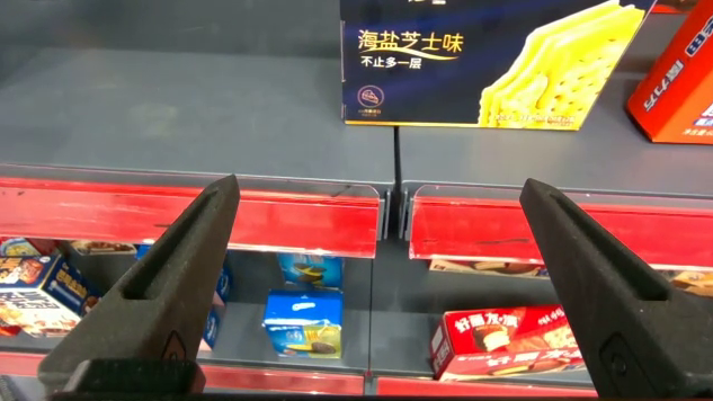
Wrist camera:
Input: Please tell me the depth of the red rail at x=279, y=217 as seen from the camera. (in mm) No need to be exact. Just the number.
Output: 221
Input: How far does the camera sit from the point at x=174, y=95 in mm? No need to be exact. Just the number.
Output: 273
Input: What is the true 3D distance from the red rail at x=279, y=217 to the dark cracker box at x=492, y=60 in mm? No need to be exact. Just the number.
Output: 156
